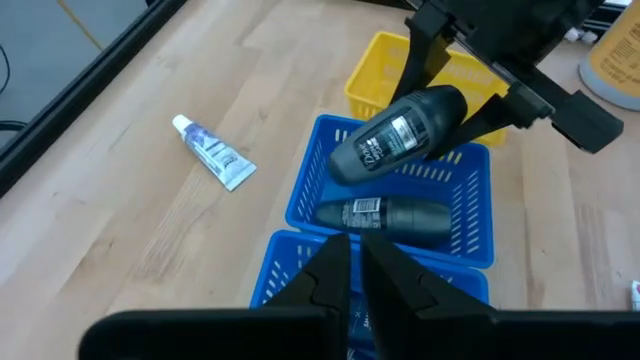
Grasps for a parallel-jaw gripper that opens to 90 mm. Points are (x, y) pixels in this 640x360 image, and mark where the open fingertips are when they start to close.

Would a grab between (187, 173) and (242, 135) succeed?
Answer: Yes

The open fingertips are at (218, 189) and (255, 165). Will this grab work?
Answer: No

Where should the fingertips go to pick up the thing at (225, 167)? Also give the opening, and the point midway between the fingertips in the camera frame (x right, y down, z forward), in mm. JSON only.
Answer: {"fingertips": [[188, 163], [228, 135]], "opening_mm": 51, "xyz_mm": [-118, -35, 336]}

